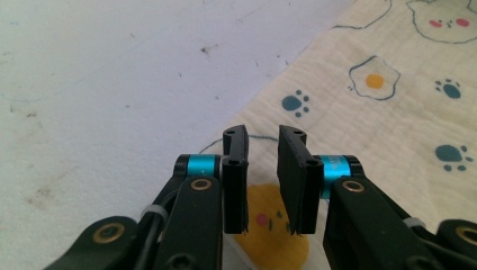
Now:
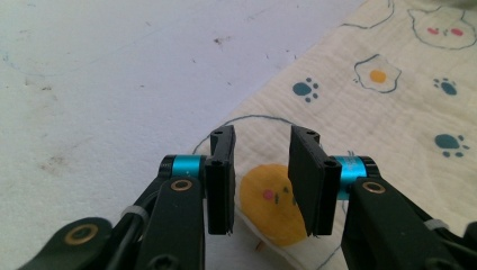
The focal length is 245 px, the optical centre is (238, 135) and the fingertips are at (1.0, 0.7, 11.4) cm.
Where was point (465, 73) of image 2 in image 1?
[470, 71]
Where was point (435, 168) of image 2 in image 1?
[435, 184]
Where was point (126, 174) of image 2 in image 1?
[113, 205]
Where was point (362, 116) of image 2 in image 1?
[357, 128]
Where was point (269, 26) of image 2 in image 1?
[259, 29]
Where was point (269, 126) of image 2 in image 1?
[258, 146]
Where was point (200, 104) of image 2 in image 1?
[187, 122]
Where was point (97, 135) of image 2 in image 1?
[83, 163]
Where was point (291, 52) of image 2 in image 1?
[283, 57]
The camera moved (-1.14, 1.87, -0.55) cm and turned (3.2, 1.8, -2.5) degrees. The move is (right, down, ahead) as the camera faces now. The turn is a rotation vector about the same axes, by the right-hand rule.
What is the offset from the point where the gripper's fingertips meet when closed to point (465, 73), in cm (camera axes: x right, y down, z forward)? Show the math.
Match in image 1: (470, 71)
Lens distortion: small
Without the rotation = (470, 71) rotated by (-3.2, -1.8, 2.5) degrees = (455, 97)
Disparity in y = 97 - 73 = 24 px
Pixels from centre = 97 - 135 = -38 px
Depth = (focal length * move down - pixels from centre * move ahead) / disparity = (245 * 1.87 - (-38) * (-0.55)) / 24 = (458.15 - 20.9) / 24 = 437.25 / 24 = 18.2 cm
Right of the camera = (x - centre x) * depth / focal length = (465 - 238) * 18.2 / 245 = 16.9 cm
Down from the camera = (y - centre y) * depth / focal length = (73 - 135) * 18.2 / 245 = -4.6 cm
From the fingertips = (right, down, depth) - fingertips = (16.9, -4.6, 18.2) - (1.0, 0.7, 11.4) = (15.9, -5.3, 6.8) cm
Is that point where the fingertips would close? no
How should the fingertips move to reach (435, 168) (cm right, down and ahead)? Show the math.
Match in image 1: (435, 184)
Lens distortion: small
Without the rotation = (435, 184) rotated by (-3.2, -1.8, 2.5) degrees = (423, 205)
Disparity in y = 205 - 168 = 37 px
Pixels from centre = 205 - 135 = 70 px
Depth = (focal length * move down - pixels from centre * move ahead) / disparity = (245 * 1.87 - 70 * (-0.55)) / 37 = (458.15 - (-38.5)) / 37 = 496.65 / 37 = 13.4 cm
Right of the camera = (x - centre x) * depth / focal length = (435 - 238) * 13.4 / 245 = 10.8 cm
Down from the camera = (y - centre y) * depth / focal length = (168 - 135) * 13.4 / 245 = 1.8 cm
From the fingertips = (right, down, depth) - fingertips = (10.8, 1.8, 13.4) - (1.0, 0.7, 11.4) = (9.8, 1.1, 2.0) cm
Is that point where the fingertips would close? no
